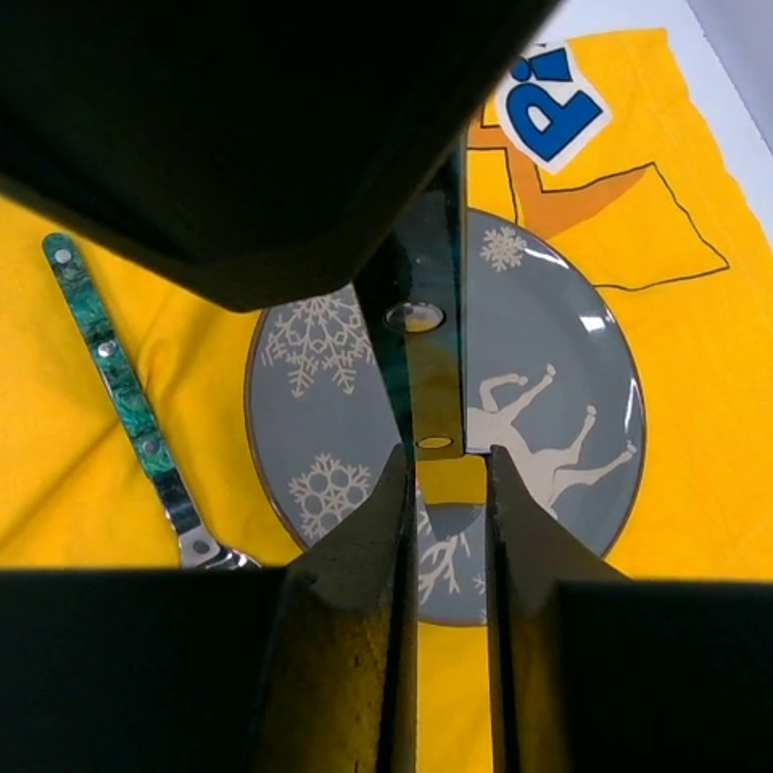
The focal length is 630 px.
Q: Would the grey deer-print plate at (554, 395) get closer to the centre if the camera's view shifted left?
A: no
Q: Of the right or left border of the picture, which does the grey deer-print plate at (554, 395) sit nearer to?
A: right
